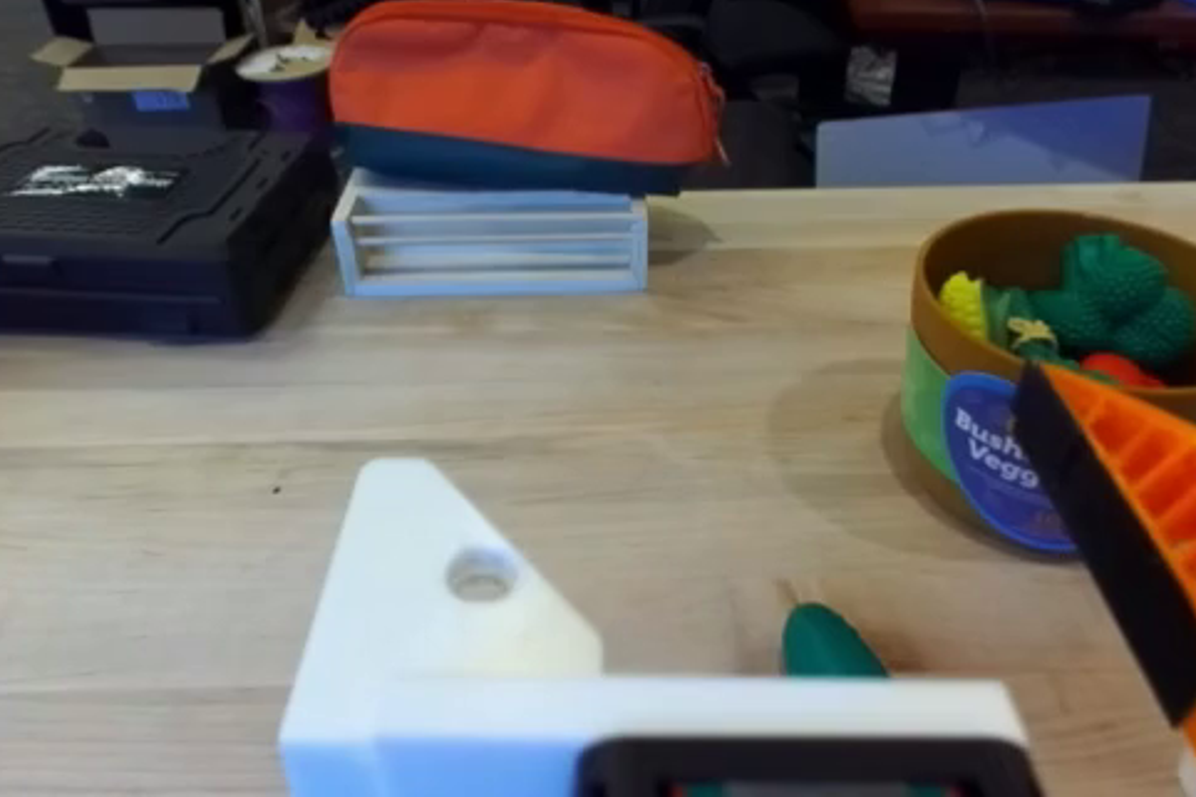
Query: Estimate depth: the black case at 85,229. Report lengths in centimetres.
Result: 47.9 centimetres.
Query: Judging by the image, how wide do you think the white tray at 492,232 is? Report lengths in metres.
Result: Just about 0.060 metres.
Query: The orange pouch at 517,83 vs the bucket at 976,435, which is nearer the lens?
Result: It looks like the bucket is nearer.
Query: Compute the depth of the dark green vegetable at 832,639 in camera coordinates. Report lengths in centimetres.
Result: It's 31.5 centimetres away.
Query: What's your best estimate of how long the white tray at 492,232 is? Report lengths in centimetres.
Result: It comes to about 18.2 centimetres.
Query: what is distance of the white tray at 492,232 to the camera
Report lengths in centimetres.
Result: Approximately 53.9 centimetres.
